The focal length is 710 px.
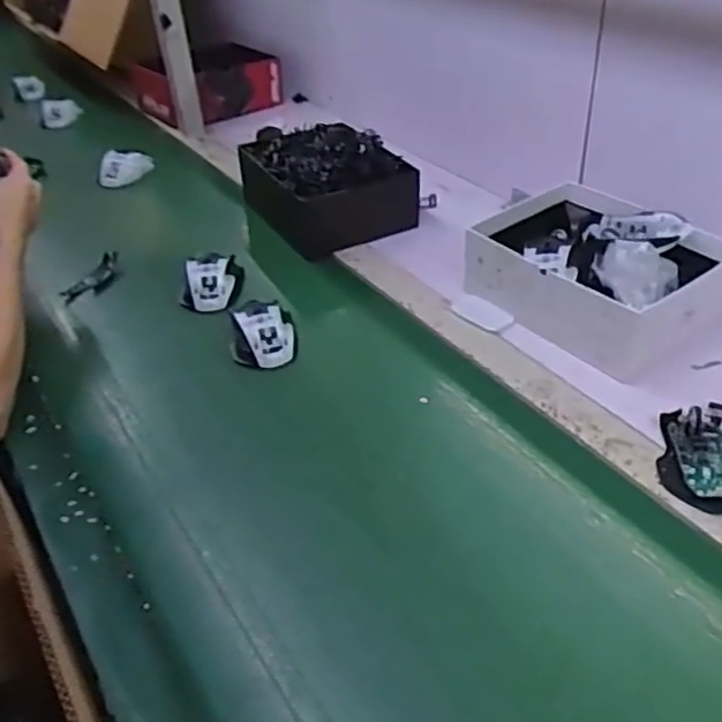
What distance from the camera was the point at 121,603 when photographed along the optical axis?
564 millimetres

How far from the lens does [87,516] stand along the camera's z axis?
63.3 cm

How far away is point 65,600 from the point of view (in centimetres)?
57.7

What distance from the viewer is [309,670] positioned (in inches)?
19.75

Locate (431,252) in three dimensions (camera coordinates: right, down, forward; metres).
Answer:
(0.100, -0.154, 1.007)

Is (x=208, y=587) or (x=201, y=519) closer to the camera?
(x=208, y=587)

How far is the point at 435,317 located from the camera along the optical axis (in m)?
0.841

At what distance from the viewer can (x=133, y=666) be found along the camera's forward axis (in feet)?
1.707

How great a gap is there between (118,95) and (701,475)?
1270 mm

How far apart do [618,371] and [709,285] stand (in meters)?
0.142

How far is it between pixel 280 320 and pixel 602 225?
0.397m

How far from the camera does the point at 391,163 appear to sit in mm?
963

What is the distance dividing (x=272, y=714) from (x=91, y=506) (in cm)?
26.3

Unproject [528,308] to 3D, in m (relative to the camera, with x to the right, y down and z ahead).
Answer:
(0.187, -0.059, 0.797)

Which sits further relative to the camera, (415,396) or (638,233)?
(638,233)

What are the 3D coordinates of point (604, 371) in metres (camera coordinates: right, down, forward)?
(0.254, 0.011, 0.744)

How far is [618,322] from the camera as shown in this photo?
708mm

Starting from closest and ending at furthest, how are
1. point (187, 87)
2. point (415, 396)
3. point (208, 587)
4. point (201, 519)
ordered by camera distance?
point (208, 587), point (201, 519), point (415, 396), point (187, 87)

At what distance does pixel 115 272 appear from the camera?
38.08 inches

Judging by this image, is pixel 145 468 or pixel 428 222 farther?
pixel 428 222

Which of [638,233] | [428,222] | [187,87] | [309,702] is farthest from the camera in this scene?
[187,87]

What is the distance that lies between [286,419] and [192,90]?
812 millimetres

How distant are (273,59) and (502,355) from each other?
958mm
